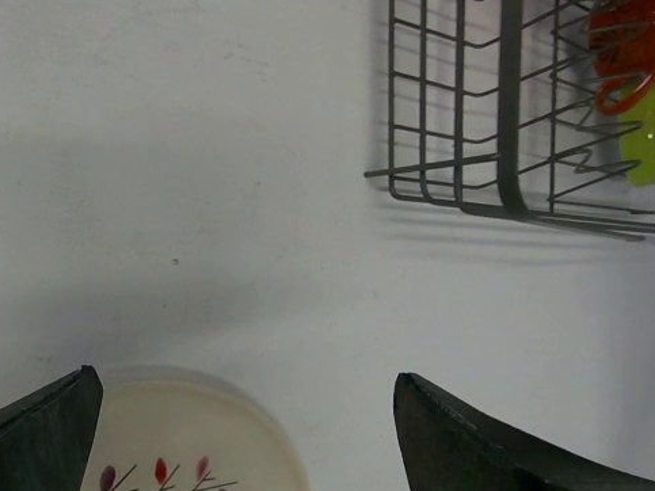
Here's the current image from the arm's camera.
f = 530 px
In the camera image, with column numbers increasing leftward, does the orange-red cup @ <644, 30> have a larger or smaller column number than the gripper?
smaller

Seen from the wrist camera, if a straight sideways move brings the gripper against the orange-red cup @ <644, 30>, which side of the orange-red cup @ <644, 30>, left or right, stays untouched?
right

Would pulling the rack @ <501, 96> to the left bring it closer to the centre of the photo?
yes

